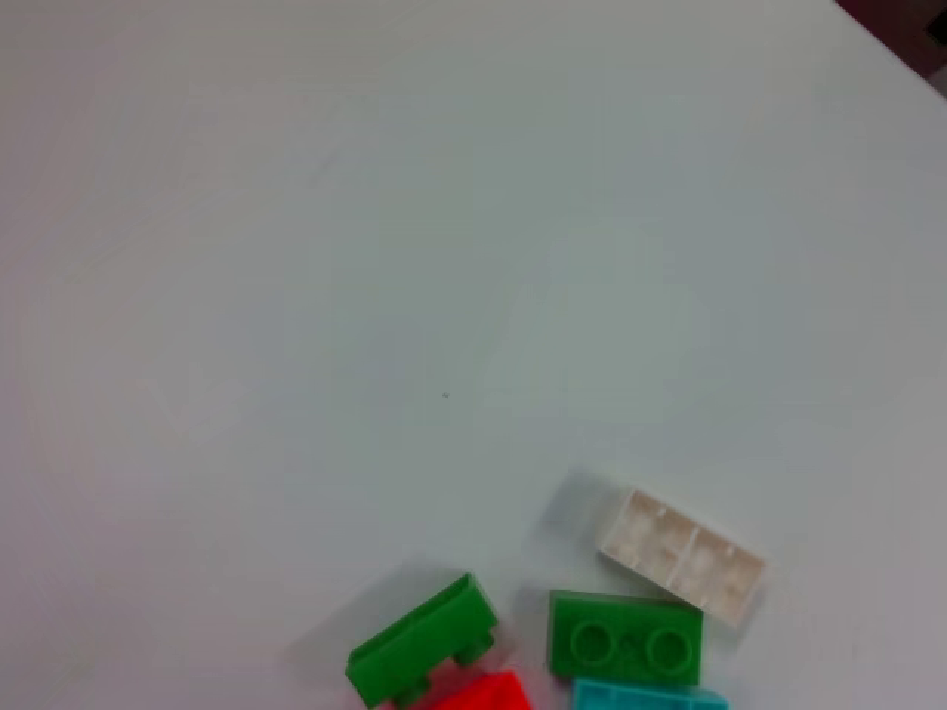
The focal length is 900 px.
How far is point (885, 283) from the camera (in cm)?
20.5
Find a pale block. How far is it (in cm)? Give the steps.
Pixel: (684, 552)
Edge pixels: (615, 518), (752, 595)
Size in the image = sqrt((752 - 615)^2 + (595 - 518)^2) = 157 px
Physical size: about 3.2 cm
Distance from the camera = focal length * physical size / size in the image = 900 * 3.2 / 157 = 18.3 cm
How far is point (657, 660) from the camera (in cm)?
18.7
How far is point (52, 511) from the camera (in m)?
0.199
